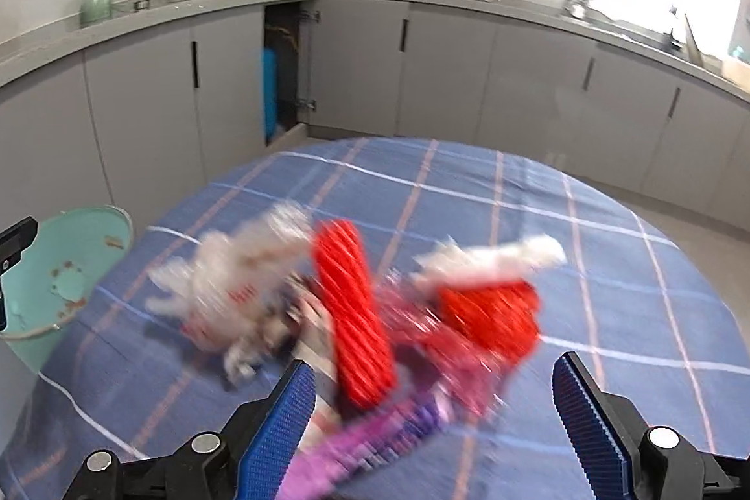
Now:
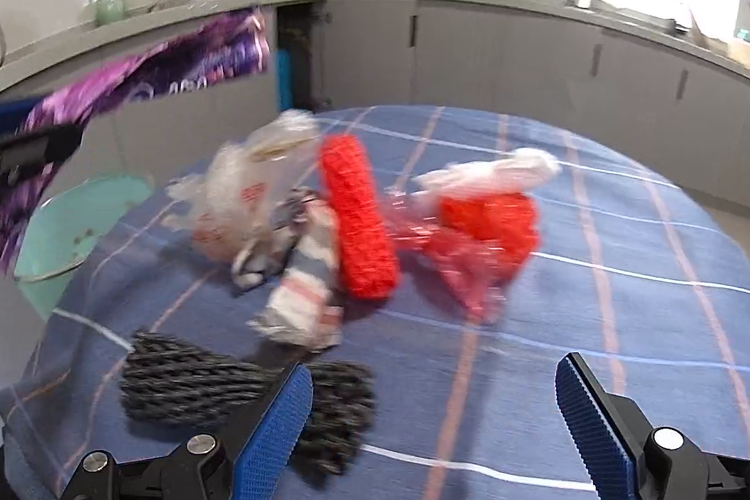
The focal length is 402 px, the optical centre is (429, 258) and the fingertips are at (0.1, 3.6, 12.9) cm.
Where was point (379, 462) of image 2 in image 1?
out of view
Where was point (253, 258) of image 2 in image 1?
[245, 355]
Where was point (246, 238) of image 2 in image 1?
[237, 337]
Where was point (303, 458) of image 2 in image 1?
out of view
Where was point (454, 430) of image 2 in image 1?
out of view
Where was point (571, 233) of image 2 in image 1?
[570, 309]
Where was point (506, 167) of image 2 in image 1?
[510, 258]
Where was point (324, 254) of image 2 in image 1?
[321, 364]
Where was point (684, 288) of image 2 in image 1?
[677, 371]
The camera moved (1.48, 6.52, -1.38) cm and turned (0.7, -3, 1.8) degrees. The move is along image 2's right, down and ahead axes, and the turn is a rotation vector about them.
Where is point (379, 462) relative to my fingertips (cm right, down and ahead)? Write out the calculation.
Same point in image 1: out of view, so can't triangulate
Estimated depth ≈ 16.2 cm
Right of the camera ≈ -2.2 cm
Down from the camera ≈ 9.1 cm
Offset = (right, down, depth) − fingertips = (-2.2, 9.1, 16.2) − (0.1, 3.6, 12.9) = (-2.3, 5.5, 3.3) cm
Would the fingertips close on that exact spot? no
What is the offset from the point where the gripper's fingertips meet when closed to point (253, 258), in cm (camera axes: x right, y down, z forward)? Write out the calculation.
Same point in image 1: (245, 355)
Lens distortion: too large to triangulate
Estimated depth ≈ 24.5 cm
Right of the camera ≈ -11.5 cm
Down from the camera ≈ 0.0 cm
Offset = (right, down, depth) − fingertips = (-11.5, 0.0, 24.5) − (0.1, 3.6, 12.9) = (-11.6, -3.6, 11.6) cm
Would the fingertips close on that exact spot? no
